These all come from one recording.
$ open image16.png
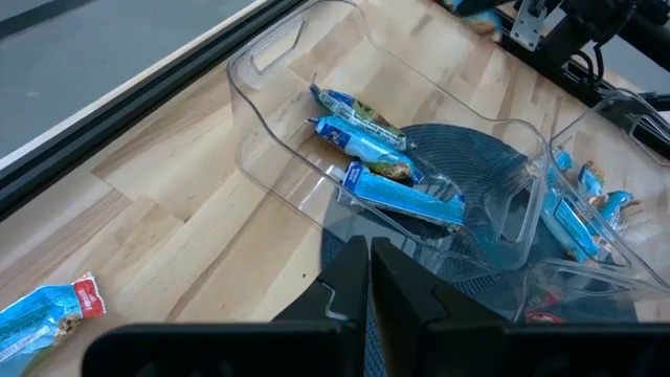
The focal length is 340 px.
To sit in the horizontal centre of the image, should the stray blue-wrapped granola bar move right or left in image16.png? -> right
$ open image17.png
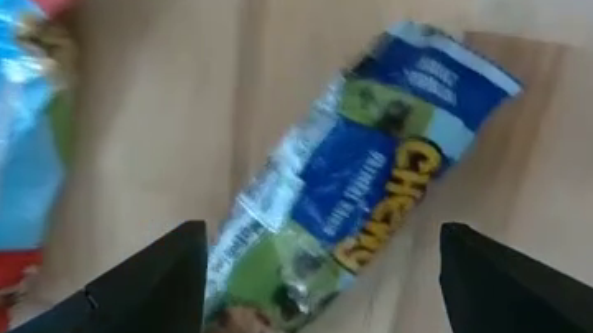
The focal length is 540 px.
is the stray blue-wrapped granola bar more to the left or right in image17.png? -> right
